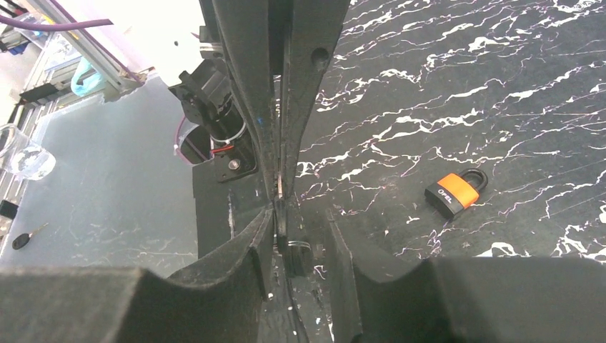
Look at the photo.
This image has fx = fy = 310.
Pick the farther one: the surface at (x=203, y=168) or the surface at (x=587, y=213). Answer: surface at (x=203, y=168)
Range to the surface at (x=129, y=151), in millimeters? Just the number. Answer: 596
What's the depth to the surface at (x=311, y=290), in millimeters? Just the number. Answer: 368
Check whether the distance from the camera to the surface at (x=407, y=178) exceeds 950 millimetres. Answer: no
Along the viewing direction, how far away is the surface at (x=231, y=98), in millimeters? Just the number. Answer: 473
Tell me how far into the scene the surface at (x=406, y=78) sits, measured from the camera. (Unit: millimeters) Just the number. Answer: 500
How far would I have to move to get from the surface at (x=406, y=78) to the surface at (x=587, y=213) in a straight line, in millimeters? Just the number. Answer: 296
